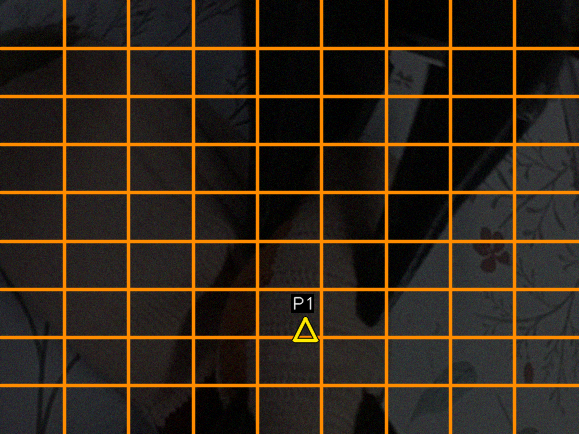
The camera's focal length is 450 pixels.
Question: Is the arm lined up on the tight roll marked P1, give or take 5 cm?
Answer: yes

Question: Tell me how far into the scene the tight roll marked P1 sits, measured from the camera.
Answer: 8.3 cm

